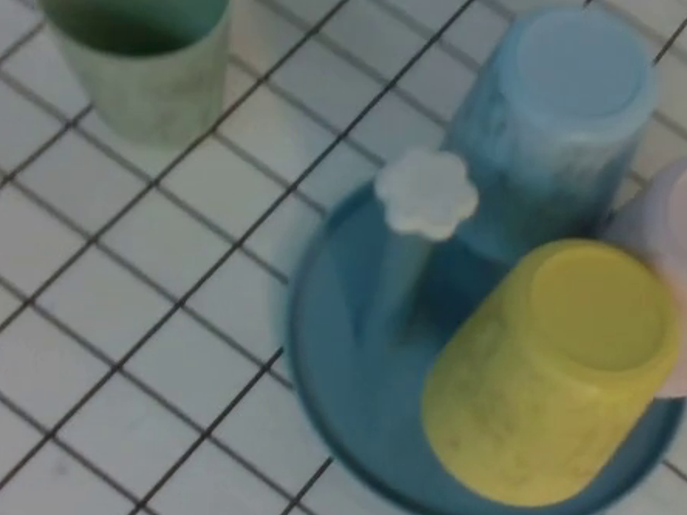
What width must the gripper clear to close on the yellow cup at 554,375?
6.4cm

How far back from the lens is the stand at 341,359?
42.3cm

